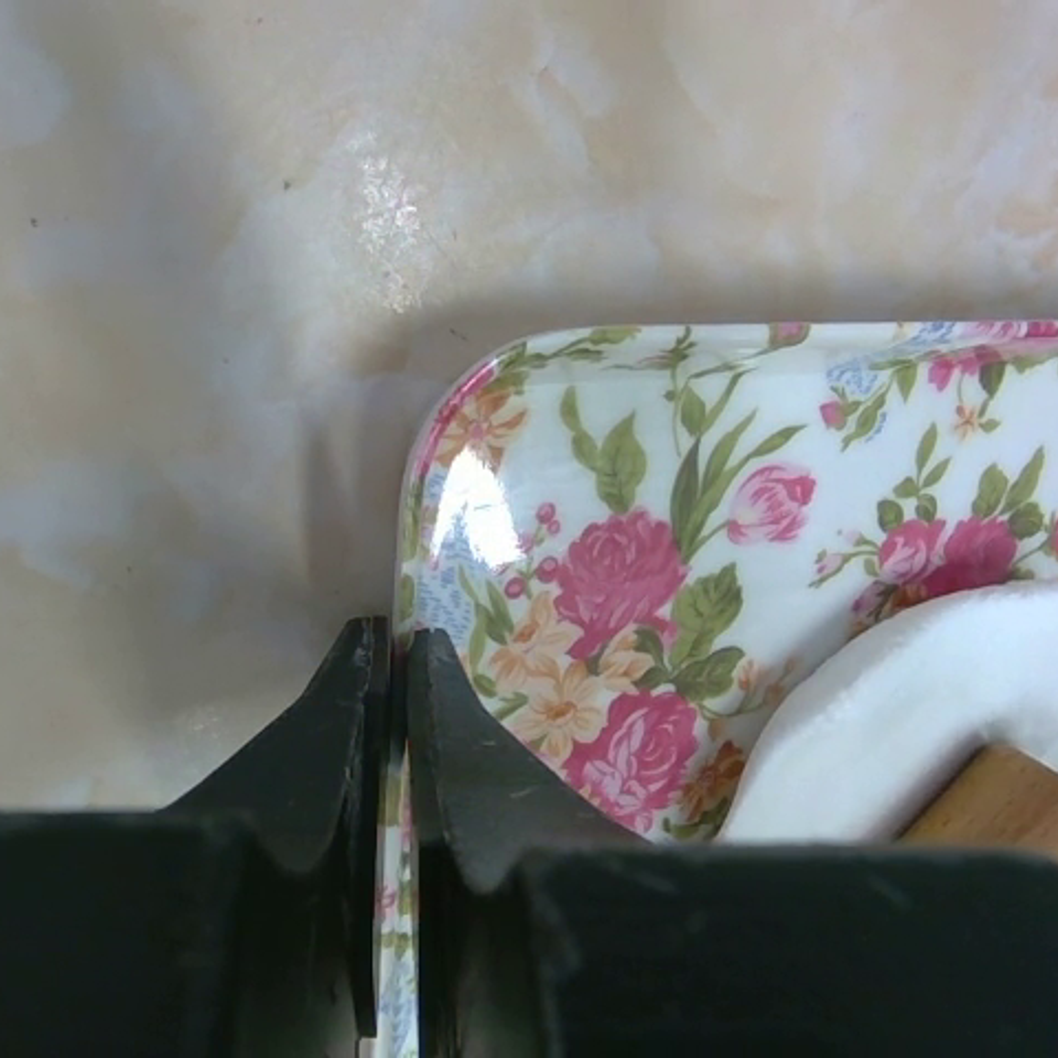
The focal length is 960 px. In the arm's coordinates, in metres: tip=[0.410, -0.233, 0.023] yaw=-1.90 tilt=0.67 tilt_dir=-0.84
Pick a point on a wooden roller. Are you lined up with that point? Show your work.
Wooden roller: pixel (1010, 805)
Spot straight below the gripper: (383, 642)
Gap right in the image: about 0.136 m
Gap up in the image: about -0.052 m
Image right, in the arm's axes = (cos(yaw), sin(yaw)) = (cos(-1.90), sin(-1.90)) = (-0.323, -0.946)
Image up, in the arm's axes = (-sin(yaw), cos(yaw)) = (0.946, -0.323)
Move = gap right * image right + gap up * image up = 0.136 * (-0.323, -0.946) + (-0.052) * (0.946, -0.323) = (-0.093, -0.112) m
Goal = tip + move = (0.410, -0.233) + (-0.093, -0.112) = (0.317, -0.345) m
Length of the move = sqrt((-0.093)^2 + (-0.112)^2) = 0.146 m
Lined up (within 0.02 m)? 0.146 >= 0.02, so no
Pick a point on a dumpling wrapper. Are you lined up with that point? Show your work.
Dumpling wrapper: pixel (964, 677)
Spot straight below the gripper: (383, 642)
Gap right in the image: about 0.127 m
Gap up in the image: about -0.024 m
Image right, in the arm's axes = (cos(yaw), sin(yaw)) = (cos(-1.90), sin(-1.90)) = (-0.323, -0.946)
Image up, in the arm's axes = (-sin(yaw), cos(yaw)) = (0.946, -0.323)
Move = gap right * image right + gap up * image up = 0.127 * (-0.323, -0.946) + (-0.024) * (0.946, -0.323) = (-0.064, -0.112) m
Goal = tip + move = (0.410, -0.233) + (-0.064, -0.112) = (0.346, -0.345) m
Length of the move = sqrt((-0.064)^2 + (-0.112)^2) = 0.129 m
Lined up (within 0.02 m)? 0.129 >= 0.02, so no
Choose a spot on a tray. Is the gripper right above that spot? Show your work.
Tray: pixel (697, 494)
Spot straight below the gripper: (383, 642)
Gap right in the image: about 0.058 m
Gap up in the image: about 0.020 m
Image right, in the arm's axes = (cos(yaw), sin(yaw)) = (cos(-1.90), sin(-1.90)) = (-0.323, -0.946)
Image up, in the arm's axes = (-sin(yaw), cos(yaw)) = (0.946, -0.323)
Move = gap right * image right + gap up * image up = 0.058 * (-0.323, -0.946) + 0.020 * (0.946, -0.323) = (0.000, -0.061) m
Goal = tip + move = (0.410, -0.233) + (0.000, -0.061) = (0.410, -0.294) m
Length of the move = sqrt(0.000^2 + (-0.061)^2) = 0.061 m
Lined up (within 0.02 m)? 0.061 >= 0.02, so no
